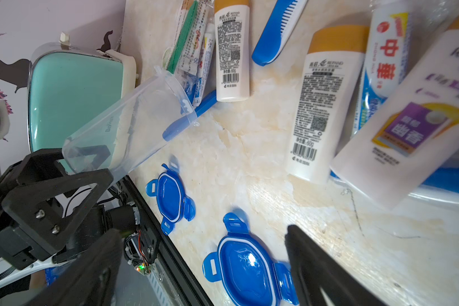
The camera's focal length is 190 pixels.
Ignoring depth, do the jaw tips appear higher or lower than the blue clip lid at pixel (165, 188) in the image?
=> Lower
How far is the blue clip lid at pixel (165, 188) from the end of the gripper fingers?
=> Approximately 0.285m
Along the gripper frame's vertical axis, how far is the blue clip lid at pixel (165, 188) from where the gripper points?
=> Down 0.168m
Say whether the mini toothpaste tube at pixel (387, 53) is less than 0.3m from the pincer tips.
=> Yes
